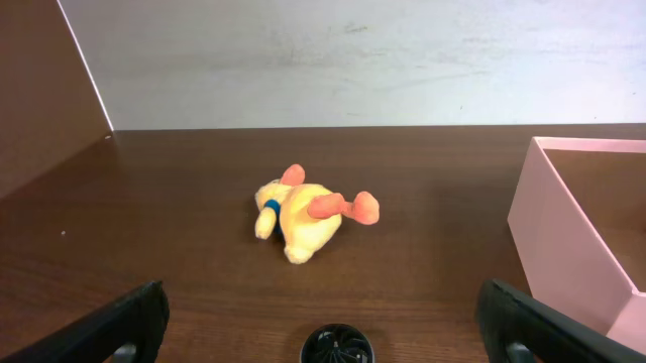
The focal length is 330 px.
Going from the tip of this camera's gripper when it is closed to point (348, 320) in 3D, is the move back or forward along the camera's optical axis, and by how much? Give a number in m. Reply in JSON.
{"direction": "forward", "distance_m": 0.178}

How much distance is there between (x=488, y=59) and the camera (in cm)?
52.7

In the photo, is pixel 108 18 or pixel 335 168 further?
pixel 108 18

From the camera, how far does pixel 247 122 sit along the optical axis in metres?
0.639

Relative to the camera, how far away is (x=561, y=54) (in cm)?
50.9

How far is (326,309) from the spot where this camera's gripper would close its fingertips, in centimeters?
20.5

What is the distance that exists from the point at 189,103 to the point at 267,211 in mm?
401

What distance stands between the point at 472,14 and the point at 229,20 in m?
0.389

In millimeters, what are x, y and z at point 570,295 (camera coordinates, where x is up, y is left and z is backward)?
(-76, -164, -216)

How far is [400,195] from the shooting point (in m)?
0.423

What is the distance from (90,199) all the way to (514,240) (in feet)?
1.801

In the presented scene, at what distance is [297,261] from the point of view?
1.066 ft

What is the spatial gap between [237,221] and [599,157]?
38.0cm

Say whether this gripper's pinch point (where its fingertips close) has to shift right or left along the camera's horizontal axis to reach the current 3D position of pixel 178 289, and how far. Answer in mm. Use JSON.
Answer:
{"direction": "left", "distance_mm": 140}

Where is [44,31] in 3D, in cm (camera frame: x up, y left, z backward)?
(25.4, 47.1, -54.6)

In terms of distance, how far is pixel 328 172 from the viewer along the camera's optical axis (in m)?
0.483

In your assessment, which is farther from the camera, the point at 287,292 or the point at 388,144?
the point at 388,144

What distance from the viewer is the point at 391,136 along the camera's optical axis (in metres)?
0.573

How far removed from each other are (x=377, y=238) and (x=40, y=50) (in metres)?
0.627

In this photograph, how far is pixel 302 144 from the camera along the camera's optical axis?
0.569 metres

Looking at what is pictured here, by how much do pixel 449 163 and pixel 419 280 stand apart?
0.232 m

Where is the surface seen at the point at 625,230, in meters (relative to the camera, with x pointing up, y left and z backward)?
(-0.049, -0.306, -0.329)

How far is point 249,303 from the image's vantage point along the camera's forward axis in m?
0.296

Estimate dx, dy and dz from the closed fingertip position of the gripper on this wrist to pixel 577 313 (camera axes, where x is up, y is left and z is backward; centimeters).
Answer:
(-5.0, -16.3, -11.2)

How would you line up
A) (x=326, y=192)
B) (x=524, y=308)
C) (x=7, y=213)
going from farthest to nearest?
(x=7, y=213), (x=326, y=192), (x=524, y=308)

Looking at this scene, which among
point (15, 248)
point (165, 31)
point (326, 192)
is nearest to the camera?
point (326, 192)
